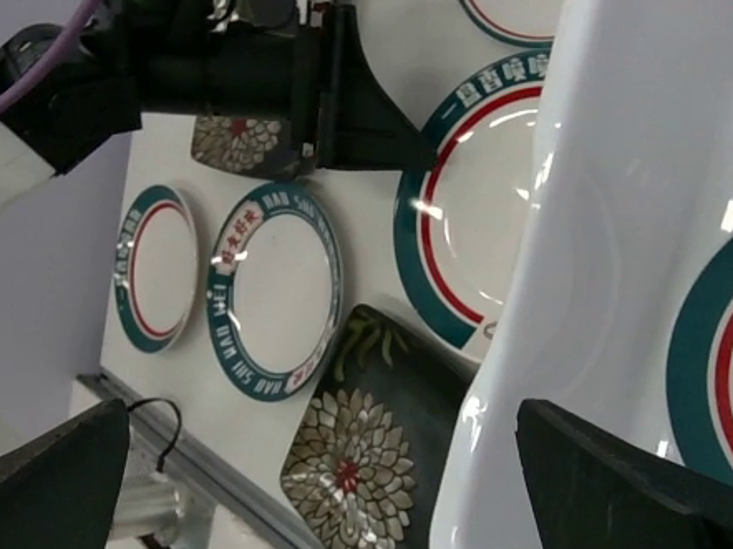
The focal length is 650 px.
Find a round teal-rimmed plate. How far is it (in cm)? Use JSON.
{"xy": [156, 266], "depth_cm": 78.5}
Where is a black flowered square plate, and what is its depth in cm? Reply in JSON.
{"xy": [365, 460], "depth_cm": 51.8}
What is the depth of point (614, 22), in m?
0.250
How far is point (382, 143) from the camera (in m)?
0.434
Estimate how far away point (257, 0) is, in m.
0.632
